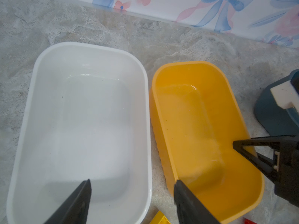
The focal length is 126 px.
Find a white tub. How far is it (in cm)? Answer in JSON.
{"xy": [80, 116], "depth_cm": 23.2}
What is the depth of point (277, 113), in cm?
28.1
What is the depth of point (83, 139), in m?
0.22
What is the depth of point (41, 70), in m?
0.20
